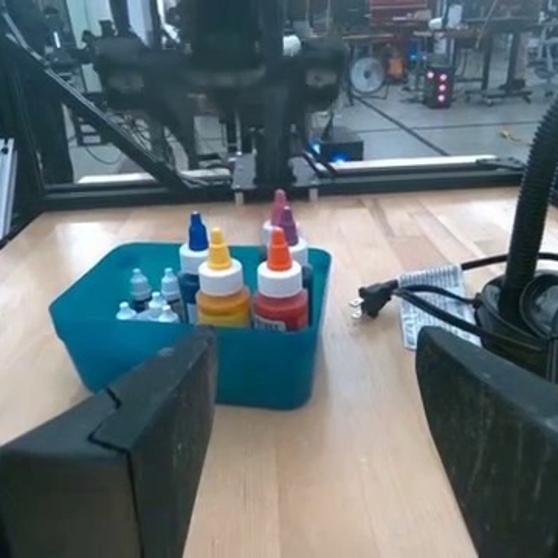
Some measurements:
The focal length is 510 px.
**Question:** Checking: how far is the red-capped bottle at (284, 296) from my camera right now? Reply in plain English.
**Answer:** The distance from the camera to the red-capped bottle at (284, 296) is 296 mm.

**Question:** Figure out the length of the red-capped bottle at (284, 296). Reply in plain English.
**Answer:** Based on the photo, the length of the red-capped bottle at (284, 296) is estimated at 60 mm.

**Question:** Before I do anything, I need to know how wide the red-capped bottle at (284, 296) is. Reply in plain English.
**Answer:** From the image, the width of the red-capped bottle at (284, 296) is estimated at 25 mm.

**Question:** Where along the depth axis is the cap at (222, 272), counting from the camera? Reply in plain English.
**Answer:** The range from the camera to the cap at (222, 272) is 297 mm.

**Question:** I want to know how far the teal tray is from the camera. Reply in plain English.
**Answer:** Relative to the camera, the teal tray sits at a depth of 297 mm.

